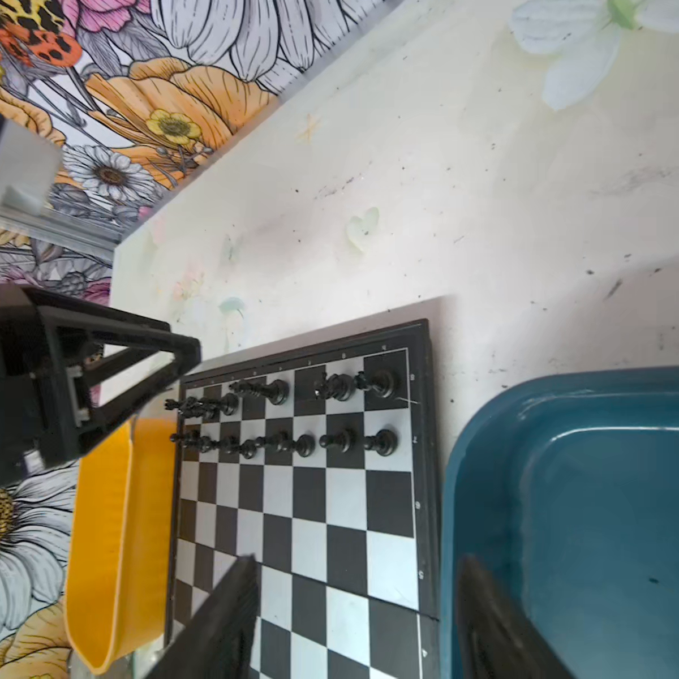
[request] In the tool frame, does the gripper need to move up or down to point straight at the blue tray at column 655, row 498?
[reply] Down.
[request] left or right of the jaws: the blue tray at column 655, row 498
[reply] Right.
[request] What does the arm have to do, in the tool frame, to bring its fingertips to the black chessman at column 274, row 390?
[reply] 63 millimeters left, 73 millimeters down, 206 millimeters forward.
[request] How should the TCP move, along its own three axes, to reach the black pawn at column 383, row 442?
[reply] 20 millimeters right, 60 millimeters down, 125 millimeters forward.
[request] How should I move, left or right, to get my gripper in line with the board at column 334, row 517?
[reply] Left.
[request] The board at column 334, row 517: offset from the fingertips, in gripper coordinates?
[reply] 12 millimeters left, 122 millimeters down, 128 millimeters forward.
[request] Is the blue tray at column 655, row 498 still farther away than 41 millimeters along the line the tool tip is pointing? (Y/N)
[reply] Y.
